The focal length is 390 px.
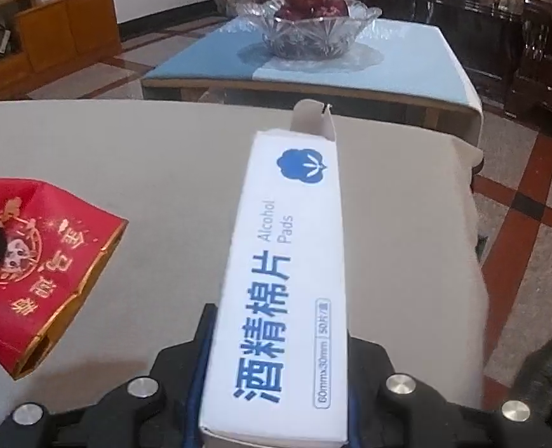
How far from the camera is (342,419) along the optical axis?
2.86 inches

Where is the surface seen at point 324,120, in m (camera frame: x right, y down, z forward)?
(0.019, -0.040, 0.149)

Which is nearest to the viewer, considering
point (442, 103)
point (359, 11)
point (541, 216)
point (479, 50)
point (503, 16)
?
point (442, 103)

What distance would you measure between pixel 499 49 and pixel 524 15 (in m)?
0.297

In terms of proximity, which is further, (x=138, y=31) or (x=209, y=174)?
(x=138, y=31)

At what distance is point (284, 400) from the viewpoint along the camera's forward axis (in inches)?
2.93

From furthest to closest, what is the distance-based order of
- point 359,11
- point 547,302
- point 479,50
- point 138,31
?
point 138,31, point 479,50, point 547,302, point 359,11

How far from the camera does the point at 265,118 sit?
0.469 metres

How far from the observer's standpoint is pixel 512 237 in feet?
3.285

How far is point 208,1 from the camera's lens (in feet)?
11.629

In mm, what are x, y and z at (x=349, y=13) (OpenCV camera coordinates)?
(142, -406, 664)

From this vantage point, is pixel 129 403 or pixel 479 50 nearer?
pixel 129 403

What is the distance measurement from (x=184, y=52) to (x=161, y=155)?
0.435m

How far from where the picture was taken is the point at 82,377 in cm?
21.5

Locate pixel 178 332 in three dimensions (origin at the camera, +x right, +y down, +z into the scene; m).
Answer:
(-0.064, 0.071, 0.244)

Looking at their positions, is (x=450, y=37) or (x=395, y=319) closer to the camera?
(x=395, y=319)

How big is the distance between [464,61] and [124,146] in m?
2.108

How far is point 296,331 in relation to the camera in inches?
3.40

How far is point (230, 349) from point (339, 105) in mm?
545

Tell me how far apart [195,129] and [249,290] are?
399mm

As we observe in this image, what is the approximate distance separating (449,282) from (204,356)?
0.231m

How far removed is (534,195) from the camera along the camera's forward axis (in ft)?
3.773

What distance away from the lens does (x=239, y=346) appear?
0.083 metres
